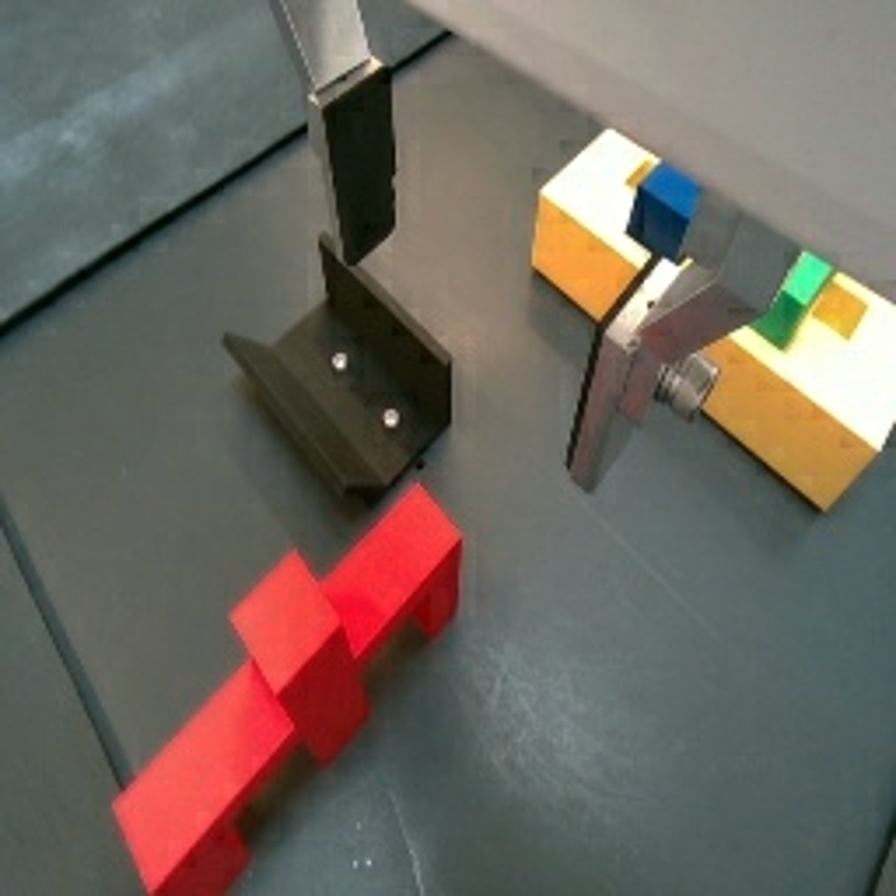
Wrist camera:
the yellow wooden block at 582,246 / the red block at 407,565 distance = 22.2cm
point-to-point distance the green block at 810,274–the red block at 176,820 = 36.7cm
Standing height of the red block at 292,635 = 10.0cm
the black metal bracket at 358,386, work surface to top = 4.6cm
